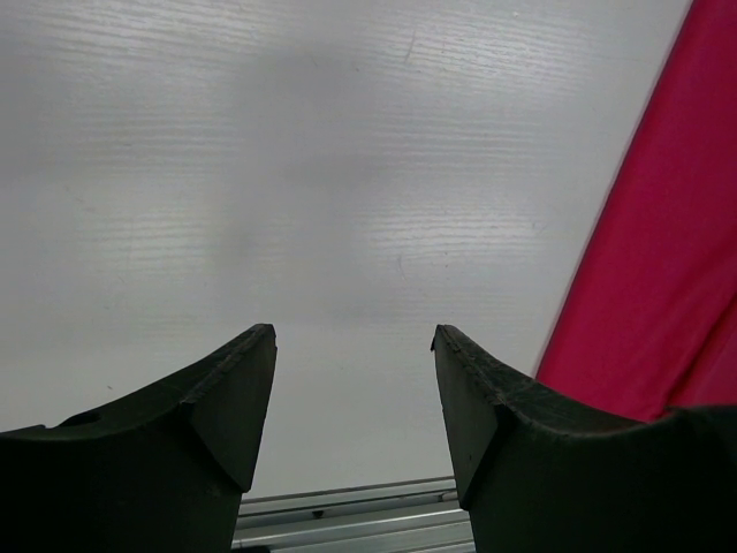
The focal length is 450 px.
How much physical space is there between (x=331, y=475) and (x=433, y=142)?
0.25 meters

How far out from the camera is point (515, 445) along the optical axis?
68 millimetres

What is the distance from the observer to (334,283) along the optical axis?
272 millimetres

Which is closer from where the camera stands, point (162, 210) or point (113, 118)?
point (113, 118)

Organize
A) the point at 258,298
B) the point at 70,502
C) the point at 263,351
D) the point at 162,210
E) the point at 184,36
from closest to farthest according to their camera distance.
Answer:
the point at 70,502 → the point at 263,351 → the point at 184,36 → the point at 162,210 → the point at 258,298

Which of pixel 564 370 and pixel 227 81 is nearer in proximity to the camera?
pixel 227 81

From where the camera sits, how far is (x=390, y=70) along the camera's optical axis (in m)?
0.23

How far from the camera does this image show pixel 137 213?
0.23 metres

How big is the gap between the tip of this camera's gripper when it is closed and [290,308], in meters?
0.13

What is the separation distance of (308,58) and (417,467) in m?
0.30

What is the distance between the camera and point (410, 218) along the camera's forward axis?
26.4 centimetres

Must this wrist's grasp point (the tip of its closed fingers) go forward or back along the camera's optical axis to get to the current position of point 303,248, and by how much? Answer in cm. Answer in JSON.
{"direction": "forward", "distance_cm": 10.9}

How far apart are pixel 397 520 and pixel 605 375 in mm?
207

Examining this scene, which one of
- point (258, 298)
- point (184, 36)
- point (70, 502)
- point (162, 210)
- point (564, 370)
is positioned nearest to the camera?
point (70, 502)

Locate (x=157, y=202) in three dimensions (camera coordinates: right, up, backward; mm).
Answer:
(-111, 42, -232)

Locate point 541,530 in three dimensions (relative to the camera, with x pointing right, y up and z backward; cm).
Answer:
(2.4, -3.6, -6.4)

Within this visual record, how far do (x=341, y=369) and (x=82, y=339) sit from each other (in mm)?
154

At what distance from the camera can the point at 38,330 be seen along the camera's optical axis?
0.25 m

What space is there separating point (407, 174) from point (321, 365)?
13.4 centimetres

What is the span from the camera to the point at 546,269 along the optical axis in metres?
0.30

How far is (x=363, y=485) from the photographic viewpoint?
0.35 metres

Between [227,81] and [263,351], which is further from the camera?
[227,81]

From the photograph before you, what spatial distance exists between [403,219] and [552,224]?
9.9cm

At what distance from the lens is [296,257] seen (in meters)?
0.26

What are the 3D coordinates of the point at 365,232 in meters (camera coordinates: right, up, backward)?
(-0.004, 0.030, -0.262)

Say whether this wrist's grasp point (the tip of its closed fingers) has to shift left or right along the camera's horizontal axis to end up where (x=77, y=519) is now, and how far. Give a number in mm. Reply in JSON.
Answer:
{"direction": "left", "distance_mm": 30}

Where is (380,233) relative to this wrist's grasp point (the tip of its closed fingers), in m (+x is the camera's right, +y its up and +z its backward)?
(0.011, 0.045, -0.115)
